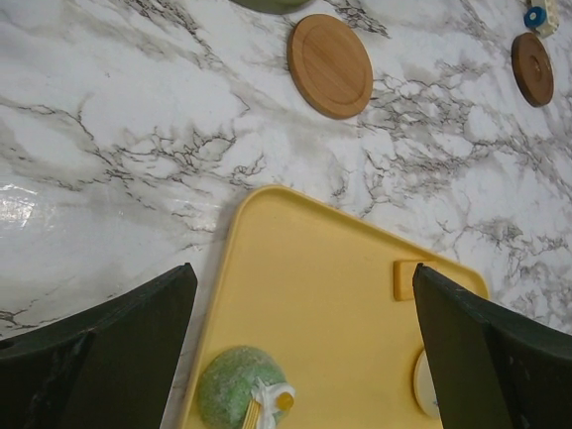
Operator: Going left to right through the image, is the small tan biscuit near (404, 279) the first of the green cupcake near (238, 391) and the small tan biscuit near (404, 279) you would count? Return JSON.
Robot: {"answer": "no"}
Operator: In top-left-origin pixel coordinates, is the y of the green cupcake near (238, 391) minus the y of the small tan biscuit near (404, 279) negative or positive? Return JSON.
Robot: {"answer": "positive"}
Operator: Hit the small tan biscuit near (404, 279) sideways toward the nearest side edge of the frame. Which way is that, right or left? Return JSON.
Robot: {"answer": "right"}
